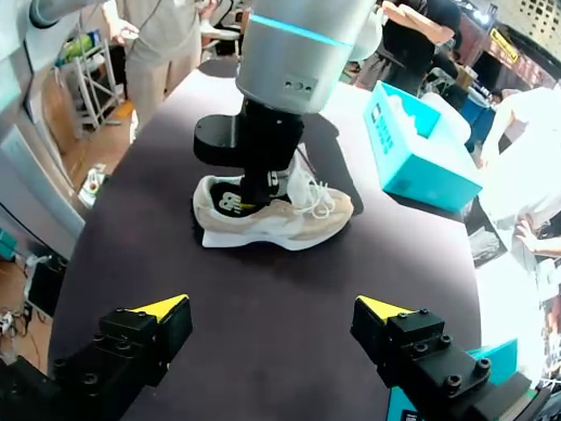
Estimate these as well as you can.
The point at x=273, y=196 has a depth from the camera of 32 cm.
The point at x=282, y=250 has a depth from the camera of 40 cm.
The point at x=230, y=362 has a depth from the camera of 28 cm.
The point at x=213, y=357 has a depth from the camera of 28 cm.
